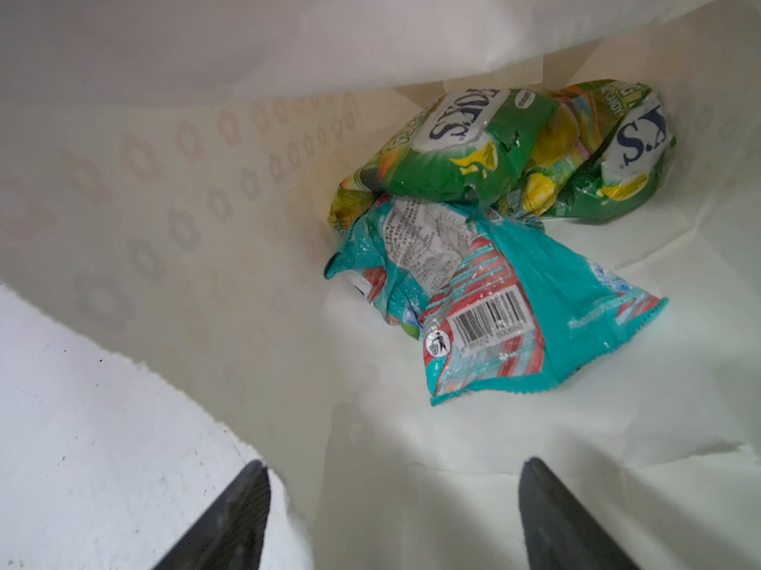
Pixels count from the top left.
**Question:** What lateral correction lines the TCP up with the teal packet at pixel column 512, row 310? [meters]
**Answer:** right: 0.049m

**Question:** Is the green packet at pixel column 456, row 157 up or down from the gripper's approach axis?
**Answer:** up

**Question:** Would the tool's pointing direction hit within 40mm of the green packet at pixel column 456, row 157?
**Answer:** no

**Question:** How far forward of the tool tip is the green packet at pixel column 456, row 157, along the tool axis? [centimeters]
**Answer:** 11.3cm

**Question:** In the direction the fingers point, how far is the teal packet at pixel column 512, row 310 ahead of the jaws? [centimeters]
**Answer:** 6.8cm

